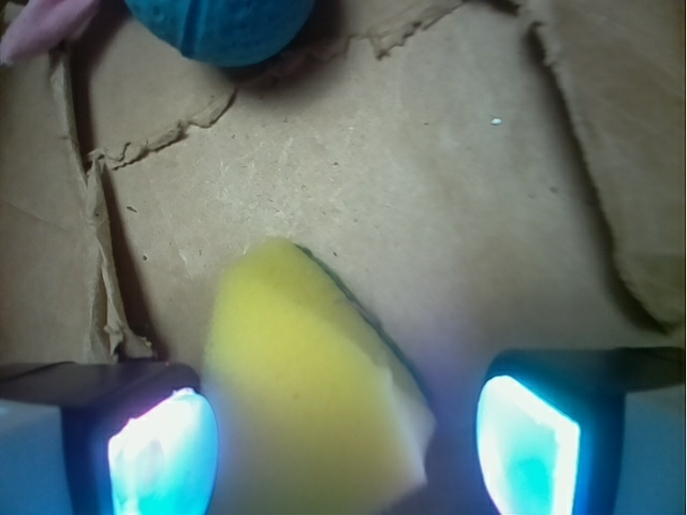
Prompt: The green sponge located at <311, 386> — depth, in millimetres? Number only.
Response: 77

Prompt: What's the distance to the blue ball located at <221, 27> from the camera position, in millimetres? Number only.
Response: 59

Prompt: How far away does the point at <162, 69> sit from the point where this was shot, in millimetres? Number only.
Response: 88

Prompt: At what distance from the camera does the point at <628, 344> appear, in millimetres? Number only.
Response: 69

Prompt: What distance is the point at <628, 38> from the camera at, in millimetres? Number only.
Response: 65

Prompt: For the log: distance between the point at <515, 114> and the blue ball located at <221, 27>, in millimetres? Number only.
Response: 61

